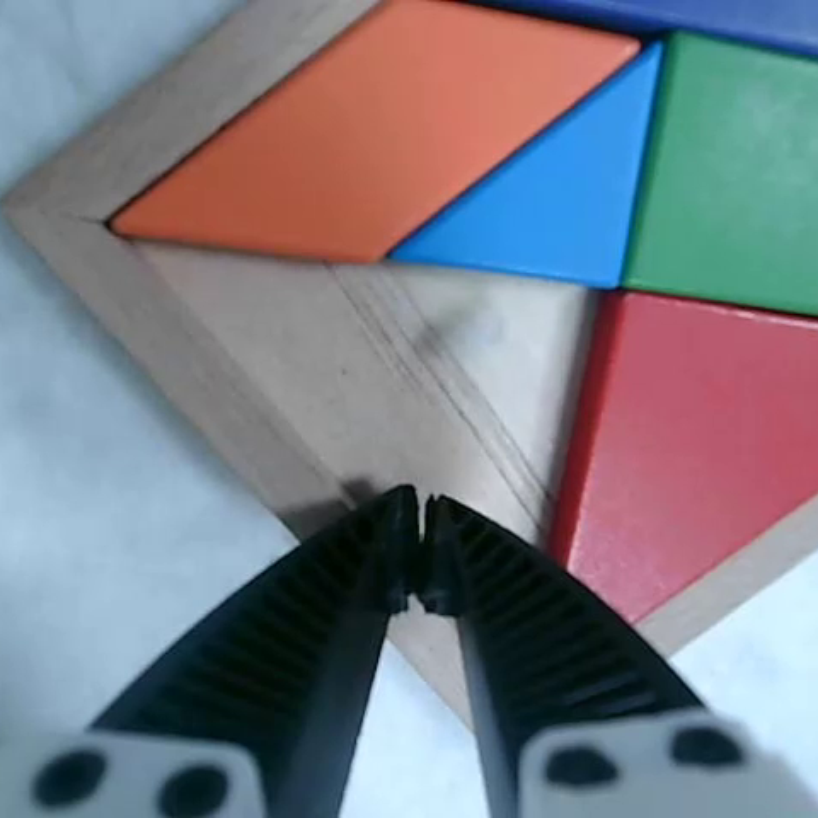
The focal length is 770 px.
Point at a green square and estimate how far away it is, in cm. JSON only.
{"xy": [762, 171], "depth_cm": 11.9}
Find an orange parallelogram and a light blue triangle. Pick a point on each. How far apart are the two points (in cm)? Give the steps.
Orange parallelogram: pixel (389, 120), depth ~ 10.8 cm
Light blue triangle: pixel (549, 195), depth ~ 11.4 cm
Difference in the image plane ~ 2.5 cm
Depth difference = 11.4 - 10.8 = 0.6 cm
Distance = sqrt(difference in the image plane**2 + depth difference**2) = sqrt(2.5**2 + 0.6**2) = 2.6 cm
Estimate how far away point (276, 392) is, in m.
0.119
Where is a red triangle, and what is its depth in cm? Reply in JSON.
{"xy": [745, 435], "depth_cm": 13.0}
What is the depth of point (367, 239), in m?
0.111
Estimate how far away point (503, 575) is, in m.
0.103
